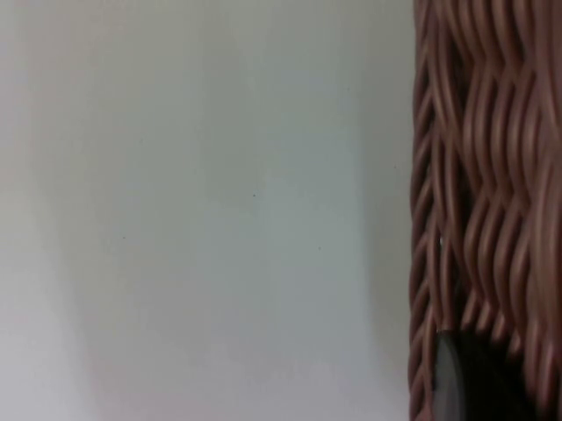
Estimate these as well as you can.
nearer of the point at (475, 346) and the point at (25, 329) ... point at (475, 346)
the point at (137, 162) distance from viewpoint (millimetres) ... 233
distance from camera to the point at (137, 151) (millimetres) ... 232
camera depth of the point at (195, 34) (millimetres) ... 235
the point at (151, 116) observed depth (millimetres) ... 233
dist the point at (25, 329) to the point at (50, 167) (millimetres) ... 68
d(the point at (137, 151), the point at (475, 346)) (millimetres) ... 161
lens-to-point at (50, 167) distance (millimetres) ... 221
